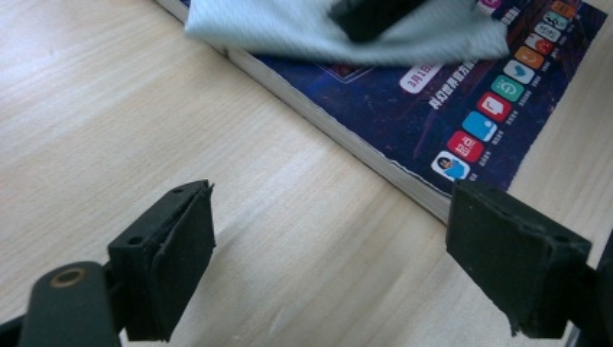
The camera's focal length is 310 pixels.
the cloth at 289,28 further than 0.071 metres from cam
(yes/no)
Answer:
Yes.
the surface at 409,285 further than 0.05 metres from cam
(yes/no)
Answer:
Yes.
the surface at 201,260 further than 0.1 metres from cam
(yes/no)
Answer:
No.
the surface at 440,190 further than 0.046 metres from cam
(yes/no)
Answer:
Yes.
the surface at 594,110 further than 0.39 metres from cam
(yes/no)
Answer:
No.
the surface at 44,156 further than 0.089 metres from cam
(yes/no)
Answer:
Yes.
